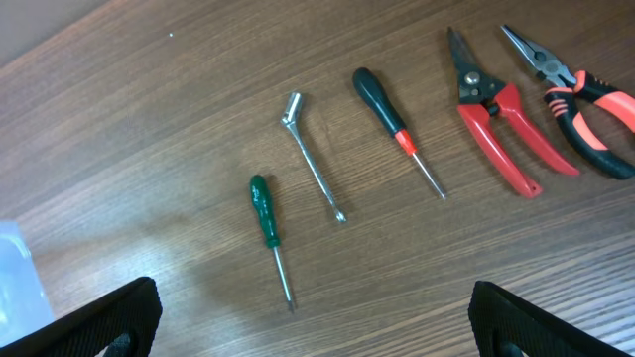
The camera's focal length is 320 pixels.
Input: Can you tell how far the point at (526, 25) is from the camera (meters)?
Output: 0.302 meters or so.
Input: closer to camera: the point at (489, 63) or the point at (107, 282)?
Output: Closer: the point at (489, 63)
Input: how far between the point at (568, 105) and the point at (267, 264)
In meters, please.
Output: Straight line: 0.302 meters.
